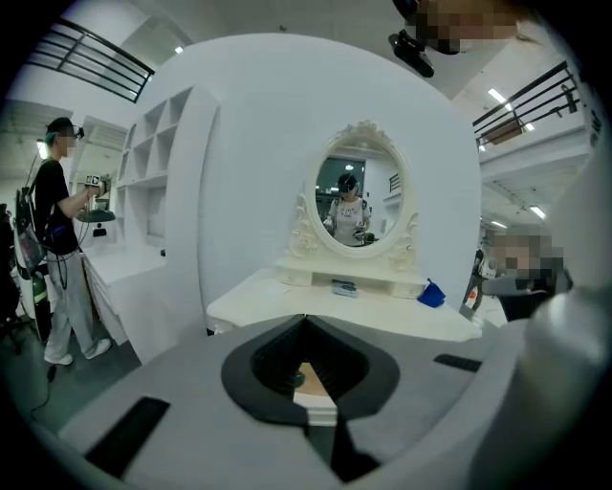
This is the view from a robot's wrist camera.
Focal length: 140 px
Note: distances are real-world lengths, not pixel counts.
Question: how far is it the point at (346, 257) to the point at (302, 278)
Answer: About 24.2 cm.

Question: What's the z-distance of the point at (346, 257) from the camera?
Answer: About 69.9 cm.

Question: Determine whether the point at (307, 301) is located at a distance greater than 20 cm from the camera. Write 1 for yes and 0 for no.
Answer: 1

Question: Which is closest to the camera between the point at (302, 278) and the point at (205, 167)?
Answer: The point at (302, 278).

